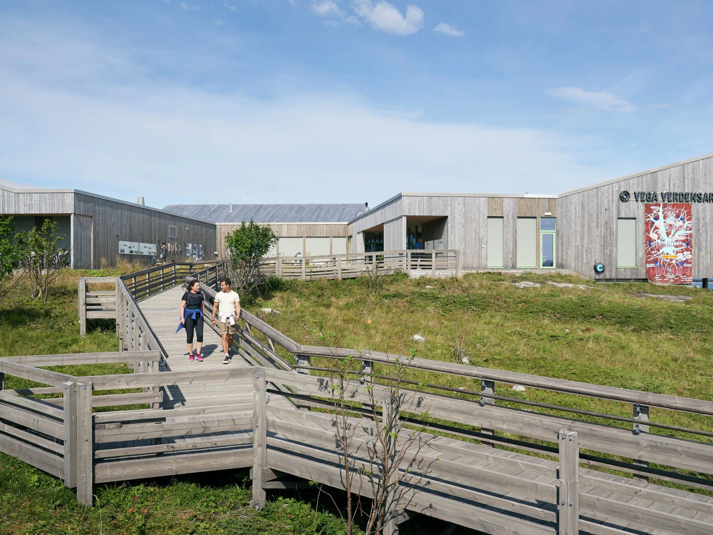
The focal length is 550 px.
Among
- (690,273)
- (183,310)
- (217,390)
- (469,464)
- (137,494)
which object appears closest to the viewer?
(469,464)

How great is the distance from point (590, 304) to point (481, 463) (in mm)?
15668

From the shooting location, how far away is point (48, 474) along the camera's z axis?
6499 millimetres

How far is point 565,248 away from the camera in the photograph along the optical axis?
2831 centimetres

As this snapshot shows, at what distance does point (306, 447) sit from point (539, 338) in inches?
424

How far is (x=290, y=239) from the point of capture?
41997mm

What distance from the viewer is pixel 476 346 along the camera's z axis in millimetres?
14072

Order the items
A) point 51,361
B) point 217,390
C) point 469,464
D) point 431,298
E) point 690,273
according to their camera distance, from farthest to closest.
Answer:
point 690,273
point 431,298
point 217,390
point 51,361
point 469,464

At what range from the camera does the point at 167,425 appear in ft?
20.3

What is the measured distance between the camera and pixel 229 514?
20.2ft

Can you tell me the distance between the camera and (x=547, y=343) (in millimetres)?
14408

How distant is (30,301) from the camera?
16665 millimetres

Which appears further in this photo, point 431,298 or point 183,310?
point 431,298

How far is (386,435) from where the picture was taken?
503 centimetres

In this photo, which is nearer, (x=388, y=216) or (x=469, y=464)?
(x=469, y=464)

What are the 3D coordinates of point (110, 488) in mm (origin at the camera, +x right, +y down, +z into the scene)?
(-2719, 2438, 6169)

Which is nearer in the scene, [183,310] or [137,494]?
[137,494]

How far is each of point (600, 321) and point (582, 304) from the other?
1.68 meters

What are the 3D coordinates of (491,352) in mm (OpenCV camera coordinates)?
(3362, 2106, 13449)

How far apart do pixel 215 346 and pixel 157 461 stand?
642 centimetres

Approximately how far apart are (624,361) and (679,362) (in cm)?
152

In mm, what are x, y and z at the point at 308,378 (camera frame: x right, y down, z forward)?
(-544, 1249, 6209)

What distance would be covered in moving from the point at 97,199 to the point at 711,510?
27586 millimetres
